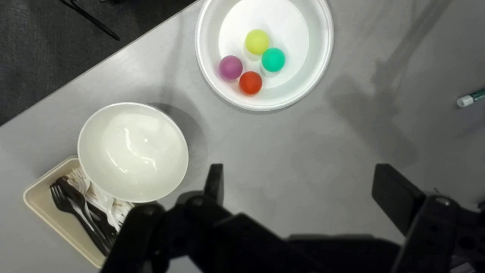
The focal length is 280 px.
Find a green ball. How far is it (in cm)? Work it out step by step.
Pixel: (274, 60)
Edges: (273, 47), (273, 72)
Size in the image = 72 - 47 = 25 px
True size ≈ 3.9 cm
Distance from the camera = focal length · true size / size in the image = 280 · 3.9 / 25 = 43.7 cm
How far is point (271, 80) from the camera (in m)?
0.495
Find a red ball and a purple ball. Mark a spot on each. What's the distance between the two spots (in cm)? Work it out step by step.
Red ball: pixel (250, 83), depth ≈ 45.5 cm
Purple ball: pixel (230, 67), depth ≈ 44.6 cm
Offset in the image plane ≈ 3.9 cm
Depth offset = 45.5 - 44.6 = 0.9 cm
Distance = √(offset in the image plane² + depth offset²) = √(3.9² + 0.9²) = 4.0 cm
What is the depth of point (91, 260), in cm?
54.6
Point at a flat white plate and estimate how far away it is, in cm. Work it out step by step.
Pixel: (291, 26)
Edges: (196, 55), (330, 55)
Size in the image = 330 - 196 = 134 px
True size ≈ 22.2 cm
Distance from the camera = focal length · true size / size in the image = 280 · 22.2 / 134 = 46.4 cm
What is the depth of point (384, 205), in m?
0.147
